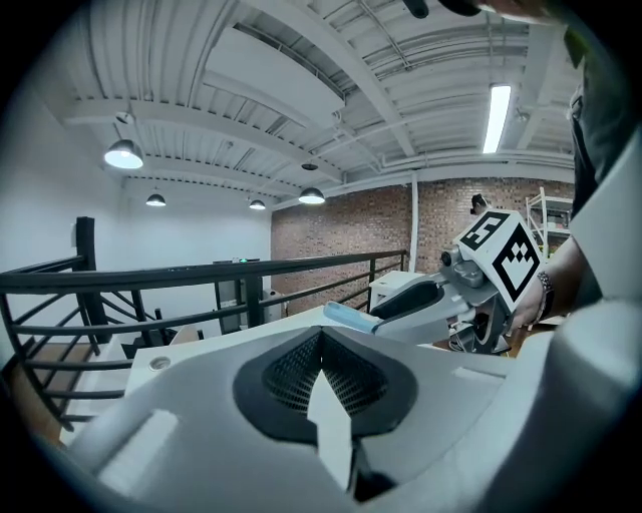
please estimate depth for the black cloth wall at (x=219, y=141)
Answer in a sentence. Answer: I can't see the black cloth wall here.
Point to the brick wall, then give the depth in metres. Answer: (x=341, y=230), 3.86 meters
